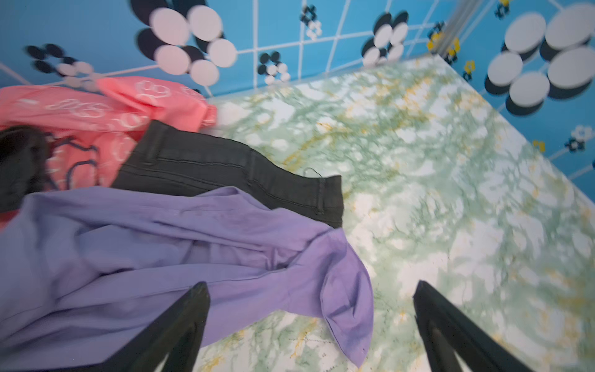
How far must I translate sideways so my jaws align with the lilac cloth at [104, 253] in mm? left 182
I need the approach-axis distance from the fingertips to the lilac cloth. (Unit: mm) Number only. 80
